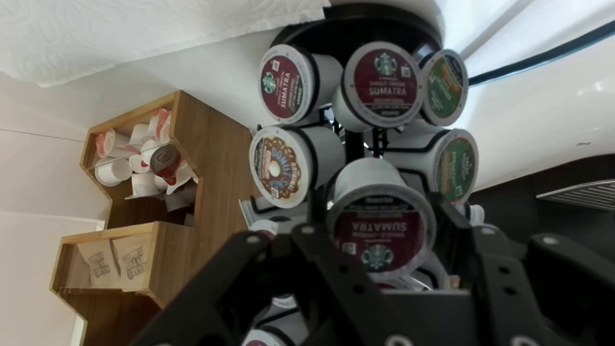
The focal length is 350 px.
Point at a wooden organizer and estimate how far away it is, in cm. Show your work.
Pixel: (210, 140)
Opposite edges: (53, 291), (229, 118)
Apparent size = sqrt((229 - 53)^2 + (291 - 118)^2) = 247 px
Physical size ≈ 25.4 cm
Distance from the camera = focal length * physical size / apparent size = 350 * 25.4 / 247 = 36.0 cm
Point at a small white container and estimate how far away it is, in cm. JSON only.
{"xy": [300, 73], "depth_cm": 21.6}
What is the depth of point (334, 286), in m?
0.088
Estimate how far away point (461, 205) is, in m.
0.227
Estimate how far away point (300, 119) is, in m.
0.226
